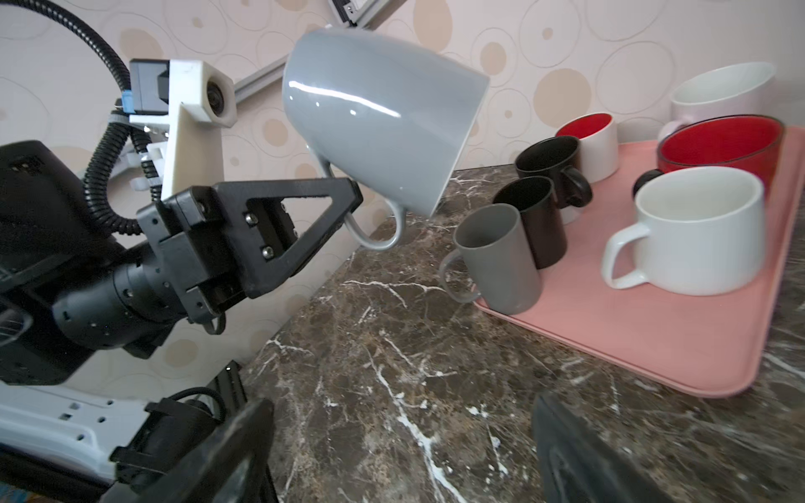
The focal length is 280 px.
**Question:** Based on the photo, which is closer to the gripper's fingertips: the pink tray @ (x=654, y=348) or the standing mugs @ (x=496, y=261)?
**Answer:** the standing mugs

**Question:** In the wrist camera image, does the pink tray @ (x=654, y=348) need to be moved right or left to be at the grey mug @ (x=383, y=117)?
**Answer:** left

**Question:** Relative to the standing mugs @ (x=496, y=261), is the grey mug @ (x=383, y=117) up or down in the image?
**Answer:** up

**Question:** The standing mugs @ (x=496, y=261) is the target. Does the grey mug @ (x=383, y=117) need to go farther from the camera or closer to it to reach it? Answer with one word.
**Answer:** farther

